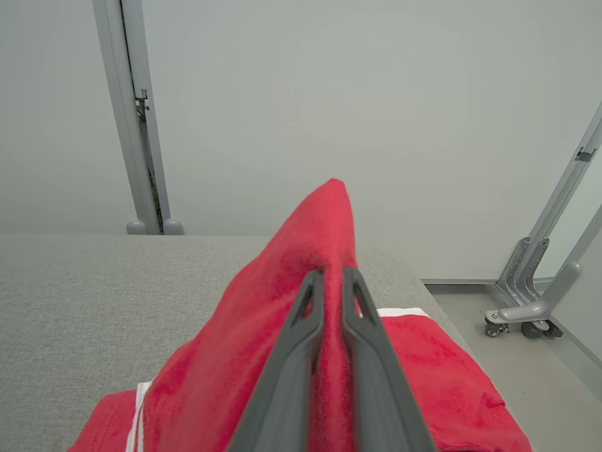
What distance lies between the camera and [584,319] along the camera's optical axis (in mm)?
724

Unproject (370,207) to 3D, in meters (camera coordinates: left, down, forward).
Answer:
(-0.166, -0.044, 0.729)

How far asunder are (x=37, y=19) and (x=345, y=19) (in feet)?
1.573

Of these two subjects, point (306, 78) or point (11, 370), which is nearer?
point (11, 370)

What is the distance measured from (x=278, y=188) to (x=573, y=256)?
2.482 ft

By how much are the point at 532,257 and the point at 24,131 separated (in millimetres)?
1255

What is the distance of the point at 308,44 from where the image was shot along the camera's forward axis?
537mm

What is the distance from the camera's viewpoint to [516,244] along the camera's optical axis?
878mm

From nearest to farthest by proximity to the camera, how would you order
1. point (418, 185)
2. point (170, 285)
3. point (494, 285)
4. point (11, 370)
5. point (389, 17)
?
1. point (11, 370)
2. point (170, 285)
3. point (389, 17)
4. point (418, 185)
5. point (494, 285)

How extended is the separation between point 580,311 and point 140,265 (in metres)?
0.991

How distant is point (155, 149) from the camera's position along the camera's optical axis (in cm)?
61.1

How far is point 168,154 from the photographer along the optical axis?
62.1 cm

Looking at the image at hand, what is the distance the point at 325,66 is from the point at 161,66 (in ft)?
0.918

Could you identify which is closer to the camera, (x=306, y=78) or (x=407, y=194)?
(x=306, y=78)

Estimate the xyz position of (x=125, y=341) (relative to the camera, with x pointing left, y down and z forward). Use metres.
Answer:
(0.148, 0.097, 0.272)

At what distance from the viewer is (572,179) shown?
72.3cm

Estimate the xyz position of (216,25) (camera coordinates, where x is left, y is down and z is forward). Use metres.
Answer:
(0.136, -0.324, 0.507)

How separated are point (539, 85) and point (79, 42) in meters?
0.857

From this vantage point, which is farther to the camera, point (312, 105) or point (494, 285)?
point (494, 285)

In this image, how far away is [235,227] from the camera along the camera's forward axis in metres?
0.719

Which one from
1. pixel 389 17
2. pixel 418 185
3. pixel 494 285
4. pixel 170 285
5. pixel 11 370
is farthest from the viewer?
pixel 494 285

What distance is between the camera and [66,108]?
0.552m

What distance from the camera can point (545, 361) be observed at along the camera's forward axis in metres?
0.811
